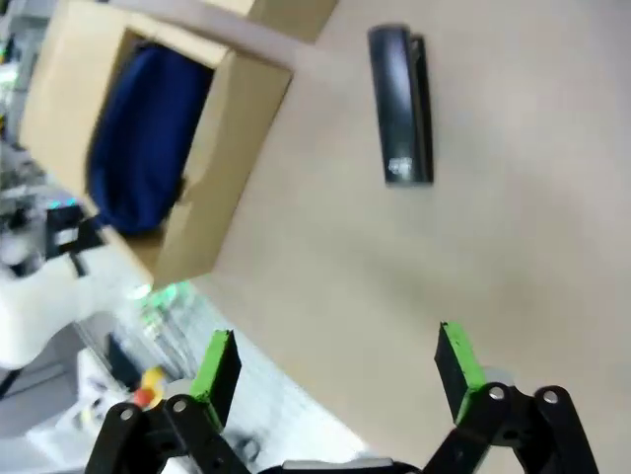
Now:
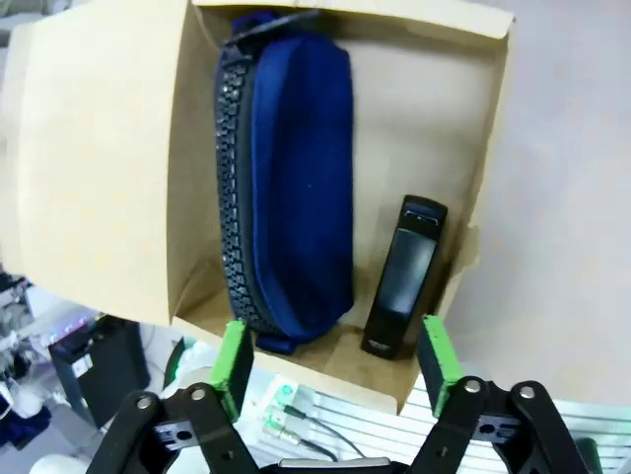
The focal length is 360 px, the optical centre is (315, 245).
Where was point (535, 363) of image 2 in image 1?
[270, 332]
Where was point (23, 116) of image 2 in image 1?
[53, 48]
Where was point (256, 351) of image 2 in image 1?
[105, 226]
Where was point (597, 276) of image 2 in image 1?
[323, 285]
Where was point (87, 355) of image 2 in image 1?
[75, 229]
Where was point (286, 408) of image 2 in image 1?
[157, 308]
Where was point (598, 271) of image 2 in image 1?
[324, 281]
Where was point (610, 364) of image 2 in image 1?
[330, 373]
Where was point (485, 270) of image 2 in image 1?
[247, 240]
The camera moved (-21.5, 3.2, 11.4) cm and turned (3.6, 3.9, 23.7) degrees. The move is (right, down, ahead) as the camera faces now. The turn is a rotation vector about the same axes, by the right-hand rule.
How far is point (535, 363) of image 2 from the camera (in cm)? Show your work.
Same point in image 1: (270, 332)
Lens distortion: too large to triangulate
Estimated depth ≈ 25.6 cm
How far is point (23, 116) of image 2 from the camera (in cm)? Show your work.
Same point in image 1: (53, 48)
Lens distortion: too large to triangulate
Estimated depth ≈ 22.3 cm
